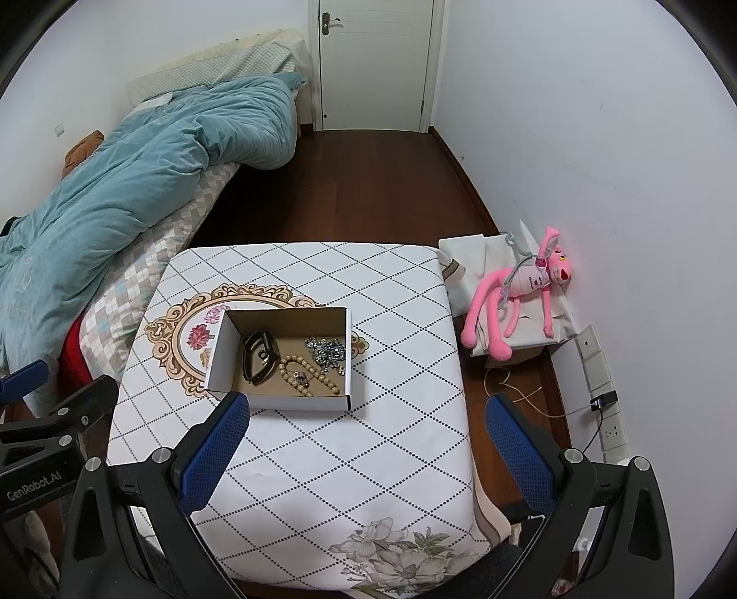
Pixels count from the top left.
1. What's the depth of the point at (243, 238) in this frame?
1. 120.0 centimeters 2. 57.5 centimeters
1
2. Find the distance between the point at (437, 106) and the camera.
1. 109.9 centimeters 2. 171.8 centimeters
2
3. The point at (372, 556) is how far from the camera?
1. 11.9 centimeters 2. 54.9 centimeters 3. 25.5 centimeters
3
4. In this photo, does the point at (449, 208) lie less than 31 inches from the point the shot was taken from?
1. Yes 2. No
2
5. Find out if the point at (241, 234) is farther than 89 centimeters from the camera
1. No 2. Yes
2
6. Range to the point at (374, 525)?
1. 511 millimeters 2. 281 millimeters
2
